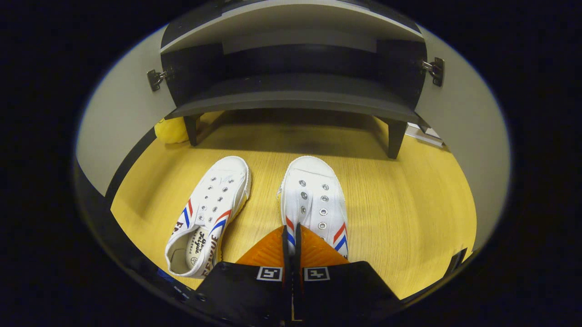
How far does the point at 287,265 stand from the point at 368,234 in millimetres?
137

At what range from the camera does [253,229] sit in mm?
172

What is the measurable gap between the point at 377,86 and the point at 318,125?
192mm

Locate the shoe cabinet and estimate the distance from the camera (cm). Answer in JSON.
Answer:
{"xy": [291, 97], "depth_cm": 17.8}

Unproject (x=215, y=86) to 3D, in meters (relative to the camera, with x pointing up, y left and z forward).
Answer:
(0.254, 0.212, 0.304)

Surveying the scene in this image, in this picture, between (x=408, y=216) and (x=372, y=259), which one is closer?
(x=372, y=259)

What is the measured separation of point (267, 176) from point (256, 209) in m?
0.065

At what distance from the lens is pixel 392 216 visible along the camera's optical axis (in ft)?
0.555

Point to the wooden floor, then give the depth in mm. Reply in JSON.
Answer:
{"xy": [409, 204], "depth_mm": 178}

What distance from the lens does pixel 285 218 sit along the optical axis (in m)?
0.138

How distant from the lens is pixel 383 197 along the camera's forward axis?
0.637ft

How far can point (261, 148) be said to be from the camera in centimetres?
28.1

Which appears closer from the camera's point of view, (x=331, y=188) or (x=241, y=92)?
(x=331, y=188)

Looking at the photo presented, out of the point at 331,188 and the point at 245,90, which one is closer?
the point at 331,188

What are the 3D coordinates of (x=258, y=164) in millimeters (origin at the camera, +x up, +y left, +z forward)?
(4, 60, 253)

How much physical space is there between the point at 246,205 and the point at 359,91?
11.26 inches

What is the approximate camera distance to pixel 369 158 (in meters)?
0.254

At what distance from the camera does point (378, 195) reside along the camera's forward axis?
0.649 ft

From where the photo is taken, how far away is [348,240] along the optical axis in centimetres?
15.4
